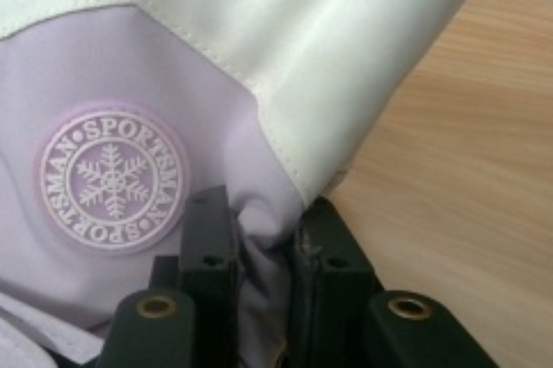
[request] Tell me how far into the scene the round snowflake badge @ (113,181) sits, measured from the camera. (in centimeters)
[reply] 8.7
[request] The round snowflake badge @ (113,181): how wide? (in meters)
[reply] 0.026
